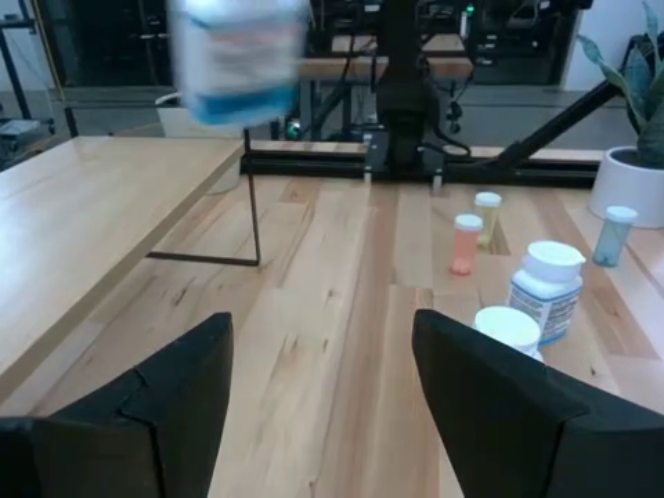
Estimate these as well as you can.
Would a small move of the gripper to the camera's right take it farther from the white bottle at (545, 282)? no
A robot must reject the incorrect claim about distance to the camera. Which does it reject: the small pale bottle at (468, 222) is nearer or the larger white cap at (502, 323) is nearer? the small pale bottle is nearer
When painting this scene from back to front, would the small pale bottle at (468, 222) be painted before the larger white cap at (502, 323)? yes
